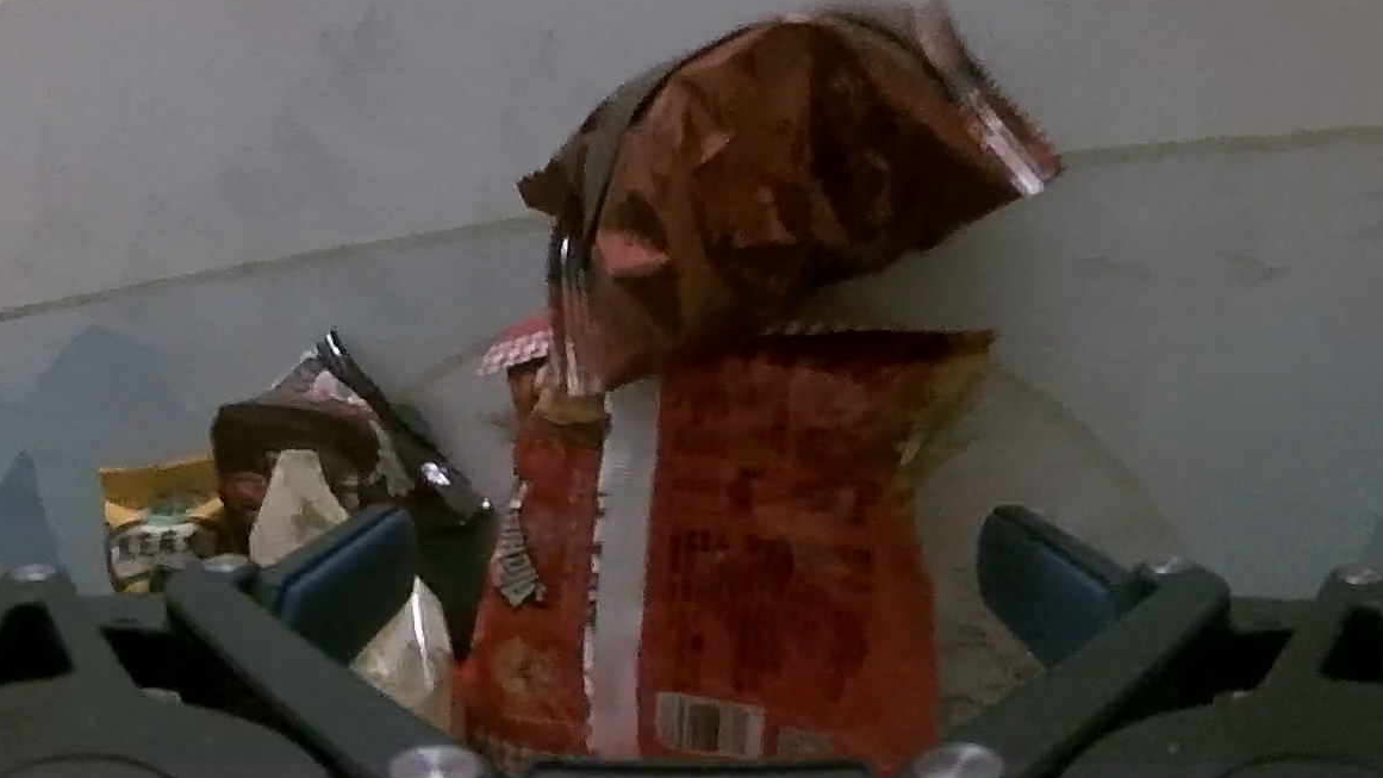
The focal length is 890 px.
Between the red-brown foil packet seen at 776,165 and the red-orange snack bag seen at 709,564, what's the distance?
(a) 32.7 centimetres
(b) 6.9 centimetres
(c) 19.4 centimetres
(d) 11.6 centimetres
(b) 6.9 centimetres
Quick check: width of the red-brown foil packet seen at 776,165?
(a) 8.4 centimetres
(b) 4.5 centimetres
(b) 4.5 centimetres
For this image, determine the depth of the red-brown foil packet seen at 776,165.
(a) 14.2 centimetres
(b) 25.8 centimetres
(a) 14.2 centimetres
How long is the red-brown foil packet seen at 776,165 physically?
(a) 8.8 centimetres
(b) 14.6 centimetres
(a) 8.8 centimetres
